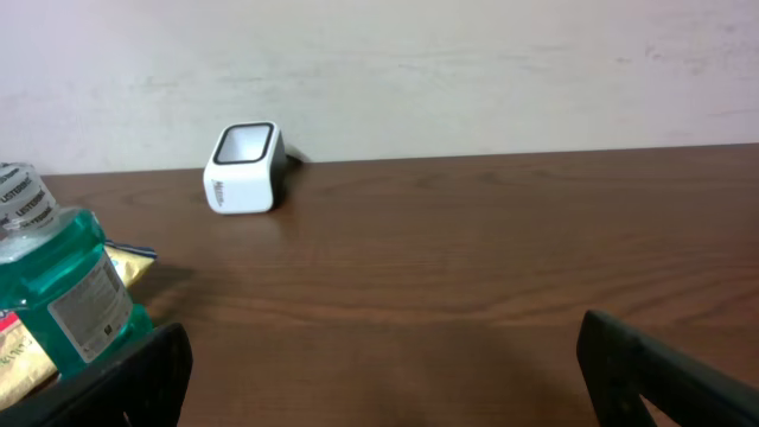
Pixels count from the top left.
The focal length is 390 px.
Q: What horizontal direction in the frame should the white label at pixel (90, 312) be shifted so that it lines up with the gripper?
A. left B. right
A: B
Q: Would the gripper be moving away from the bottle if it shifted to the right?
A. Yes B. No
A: A
